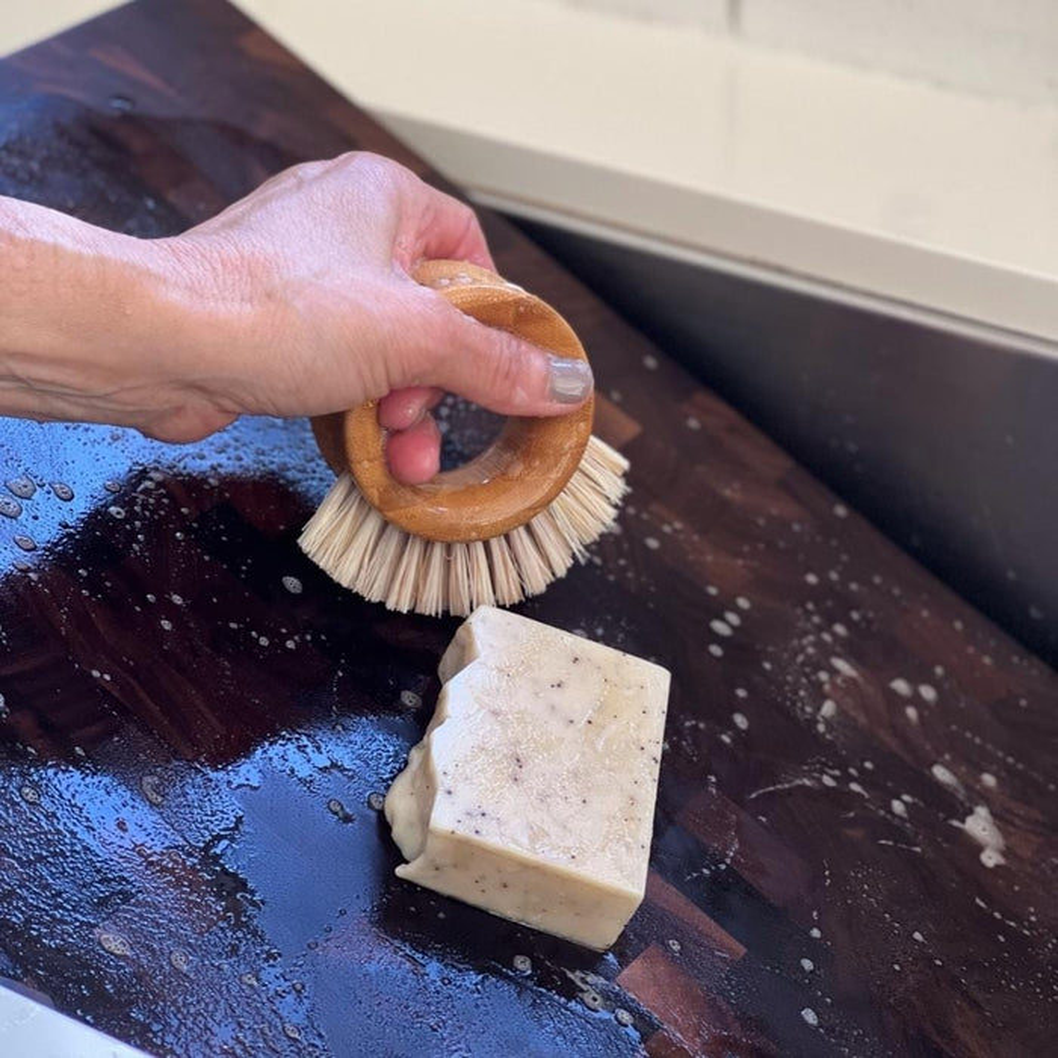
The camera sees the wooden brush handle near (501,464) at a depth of 54.1 centimetres.
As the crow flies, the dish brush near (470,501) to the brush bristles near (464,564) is 2.2 centimetres.
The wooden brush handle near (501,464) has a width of 6.9 centimetres.
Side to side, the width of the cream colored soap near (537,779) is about 6.4 centimetres.
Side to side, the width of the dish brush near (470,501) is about 9.0 centimetres.
